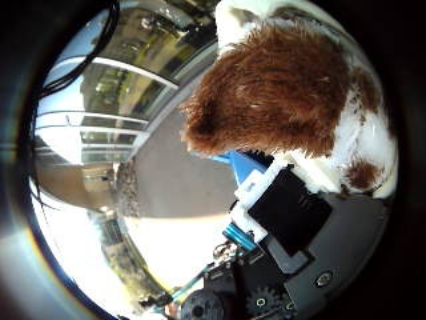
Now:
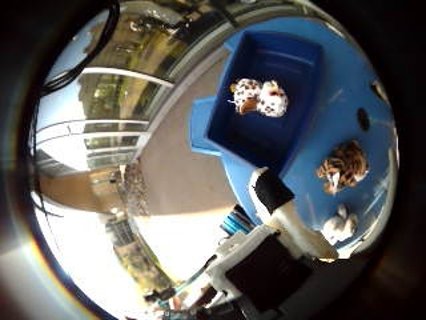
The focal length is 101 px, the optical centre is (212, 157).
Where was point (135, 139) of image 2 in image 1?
[132, 138]
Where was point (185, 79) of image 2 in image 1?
[190, 83]
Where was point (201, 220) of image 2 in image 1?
[195, 226]
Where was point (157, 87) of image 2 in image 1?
[161, 87]
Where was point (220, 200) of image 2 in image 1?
[216, 207]
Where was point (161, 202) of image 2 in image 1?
[154, 204]
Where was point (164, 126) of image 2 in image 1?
[163, 127]
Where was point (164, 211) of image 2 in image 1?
[156, 214]
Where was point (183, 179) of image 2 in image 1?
[178, 183]
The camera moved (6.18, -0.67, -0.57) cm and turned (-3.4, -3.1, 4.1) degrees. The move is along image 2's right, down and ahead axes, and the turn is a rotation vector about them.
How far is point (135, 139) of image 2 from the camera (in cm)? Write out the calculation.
Match in image 1: (132, 138)
Lens distortion: too large to triangulate
Estimated depth ≈ 241.7 cm
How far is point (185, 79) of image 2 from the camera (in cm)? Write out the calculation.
Match in image 1: (190, 83)
Lens distortion: too large to triangulate
Estimated depth ≈ 126.7 cm
